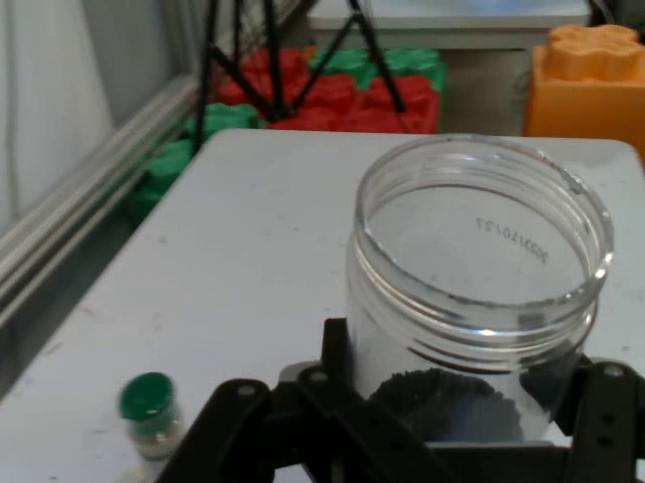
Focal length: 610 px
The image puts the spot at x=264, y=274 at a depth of 660 mm.
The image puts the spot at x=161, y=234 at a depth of 736 mm.
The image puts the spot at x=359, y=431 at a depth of 108 mm.
